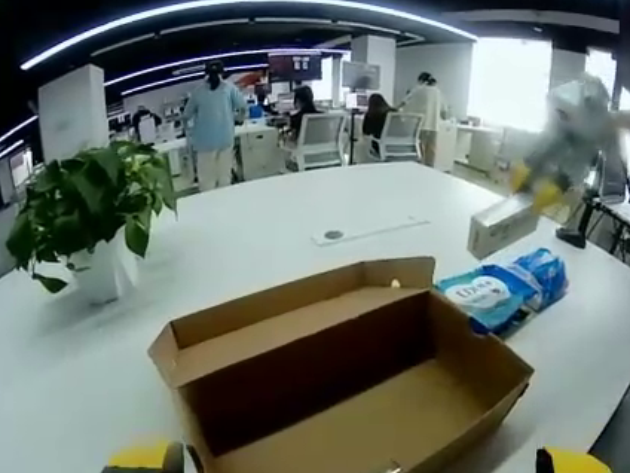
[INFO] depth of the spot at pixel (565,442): 20.3 cm
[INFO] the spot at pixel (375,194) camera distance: 93.0 cm
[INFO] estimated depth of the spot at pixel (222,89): 245.2 cm
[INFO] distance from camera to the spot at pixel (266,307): 42.1 cm
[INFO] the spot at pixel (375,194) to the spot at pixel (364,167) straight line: 34.4 cm
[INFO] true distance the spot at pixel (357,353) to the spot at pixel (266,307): 15.8 cm
